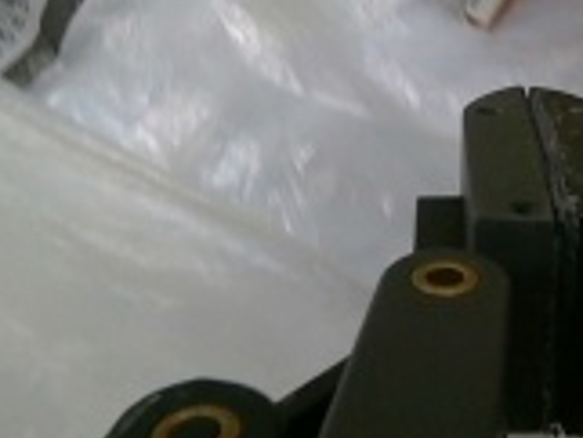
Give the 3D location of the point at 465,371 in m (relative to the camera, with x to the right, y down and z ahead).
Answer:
(0.014, 0.012, 0.062)

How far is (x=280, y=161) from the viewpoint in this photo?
11.4 cm

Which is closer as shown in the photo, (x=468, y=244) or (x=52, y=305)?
(x=468, y=244)

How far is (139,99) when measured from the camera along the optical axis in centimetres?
11.6

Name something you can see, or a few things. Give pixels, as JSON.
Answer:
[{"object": "film", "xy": [229, 74]}]

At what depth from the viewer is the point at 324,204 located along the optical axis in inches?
4.44

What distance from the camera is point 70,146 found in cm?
11.3

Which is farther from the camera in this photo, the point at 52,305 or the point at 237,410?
the point at 52,305

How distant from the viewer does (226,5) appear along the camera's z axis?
0.122 meters

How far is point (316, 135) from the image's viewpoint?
116 millimetres

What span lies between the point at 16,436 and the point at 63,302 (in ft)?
0.052

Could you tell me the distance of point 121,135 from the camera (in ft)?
0.374

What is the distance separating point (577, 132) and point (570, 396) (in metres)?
0.030

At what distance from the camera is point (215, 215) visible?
0.365 ft

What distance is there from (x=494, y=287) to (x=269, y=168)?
5.0 cm

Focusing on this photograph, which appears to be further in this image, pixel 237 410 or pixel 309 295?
pixel 309 295

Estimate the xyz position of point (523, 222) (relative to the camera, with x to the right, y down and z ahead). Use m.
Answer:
(0.023, 0.000, 0.076)

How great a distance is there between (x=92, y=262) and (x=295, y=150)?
3.0 cm
